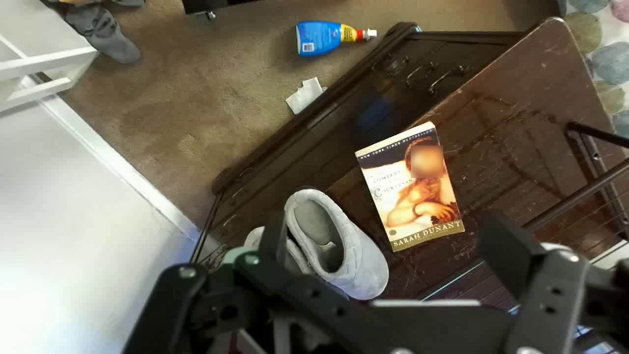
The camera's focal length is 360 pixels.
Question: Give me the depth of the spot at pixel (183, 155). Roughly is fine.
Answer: Around 136 cm.

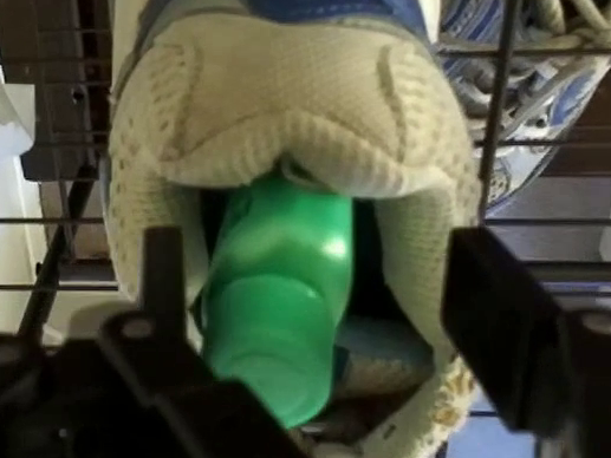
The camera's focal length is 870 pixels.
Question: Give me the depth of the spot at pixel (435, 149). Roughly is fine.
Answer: Around 16 cm.

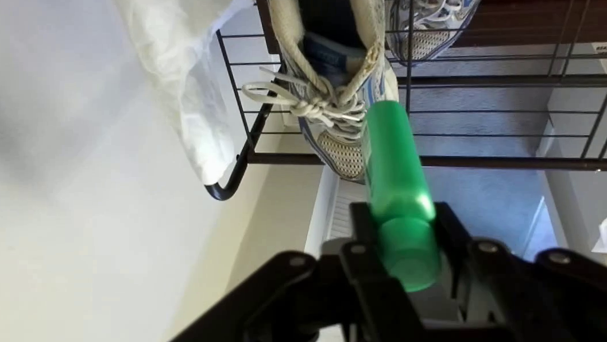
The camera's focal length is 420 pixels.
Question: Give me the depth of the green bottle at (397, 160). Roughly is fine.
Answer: Around 17 cm.

